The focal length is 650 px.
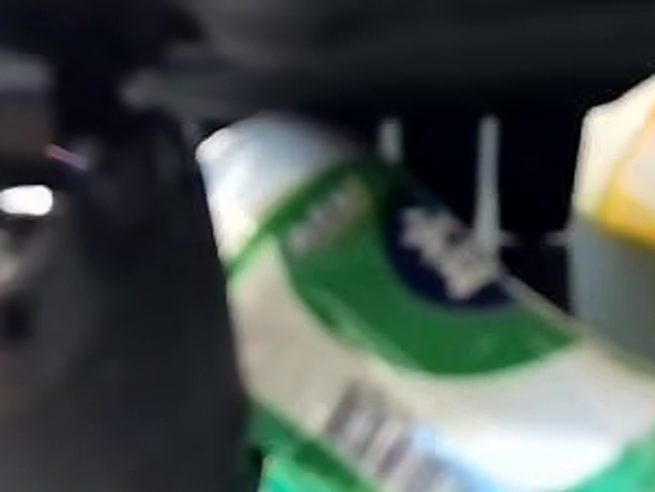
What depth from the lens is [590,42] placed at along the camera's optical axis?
0.061 meters

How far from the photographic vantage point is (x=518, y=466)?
0.220 ft

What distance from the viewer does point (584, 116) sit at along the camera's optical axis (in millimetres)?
94

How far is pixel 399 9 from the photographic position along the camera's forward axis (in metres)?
0.055

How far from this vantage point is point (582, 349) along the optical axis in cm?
7.7

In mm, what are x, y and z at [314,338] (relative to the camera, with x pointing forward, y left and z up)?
(80, 1, -11)

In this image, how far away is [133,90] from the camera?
0.063 meters

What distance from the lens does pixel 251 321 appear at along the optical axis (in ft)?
0.268

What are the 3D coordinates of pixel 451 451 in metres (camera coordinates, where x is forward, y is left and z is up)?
(0.070, -0.013, -0.022)

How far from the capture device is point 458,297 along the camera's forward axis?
84 mm

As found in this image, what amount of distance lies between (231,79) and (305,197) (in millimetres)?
23

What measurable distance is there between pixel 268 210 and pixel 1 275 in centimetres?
4.1

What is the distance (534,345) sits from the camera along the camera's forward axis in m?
0.078

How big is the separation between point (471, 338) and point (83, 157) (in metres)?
0.047

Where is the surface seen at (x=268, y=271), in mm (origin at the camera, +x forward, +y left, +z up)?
(85, 7, -3)

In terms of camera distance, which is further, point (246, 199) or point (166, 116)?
point (246, 199)

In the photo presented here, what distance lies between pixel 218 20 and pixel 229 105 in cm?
2.9

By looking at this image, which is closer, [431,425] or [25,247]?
[25,247]

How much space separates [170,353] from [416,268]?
0.120 feet

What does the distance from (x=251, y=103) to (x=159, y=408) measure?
4.0 centimetres
